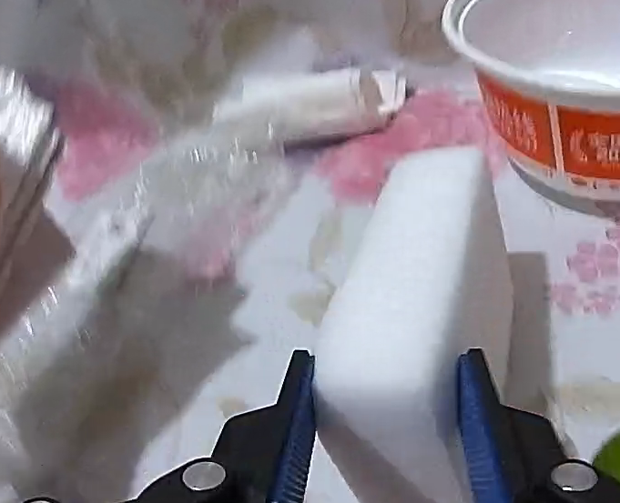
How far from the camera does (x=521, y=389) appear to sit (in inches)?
7.06

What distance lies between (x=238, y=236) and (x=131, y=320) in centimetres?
6.8

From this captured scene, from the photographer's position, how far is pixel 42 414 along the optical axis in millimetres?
246

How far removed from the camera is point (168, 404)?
0.219 metres

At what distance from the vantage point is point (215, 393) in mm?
216

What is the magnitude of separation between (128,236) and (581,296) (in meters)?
0.238

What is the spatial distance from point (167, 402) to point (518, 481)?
175 millimetres

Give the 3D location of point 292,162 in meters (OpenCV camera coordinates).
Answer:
(-0.010, -0.050, 0.313)

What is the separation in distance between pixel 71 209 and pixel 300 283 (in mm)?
225

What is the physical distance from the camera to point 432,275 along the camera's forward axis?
0.121 metres

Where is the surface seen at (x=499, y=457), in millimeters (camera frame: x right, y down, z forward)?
(28, 31, 77)

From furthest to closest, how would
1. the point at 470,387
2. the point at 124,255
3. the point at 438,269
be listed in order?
1. the point at 124,255
2. the point at 438,269
3. the point at 470,387

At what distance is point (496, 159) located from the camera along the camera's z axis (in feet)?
0.850

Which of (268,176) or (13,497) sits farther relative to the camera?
(268,176)

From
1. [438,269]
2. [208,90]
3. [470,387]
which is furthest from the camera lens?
[208,90]

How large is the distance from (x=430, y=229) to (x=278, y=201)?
0.164 meters

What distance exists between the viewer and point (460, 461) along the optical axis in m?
0.114

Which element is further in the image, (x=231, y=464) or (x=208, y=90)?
(x=208, y=90)

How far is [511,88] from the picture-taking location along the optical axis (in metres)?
0.188

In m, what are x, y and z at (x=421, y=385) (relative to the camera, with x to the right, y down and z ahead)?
(0.020, 0.025, 0.101)

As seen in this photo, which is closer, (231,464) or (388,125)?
(231,464)

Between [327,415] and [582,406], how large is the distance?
0.106 meters

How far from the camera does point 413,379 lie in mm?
101
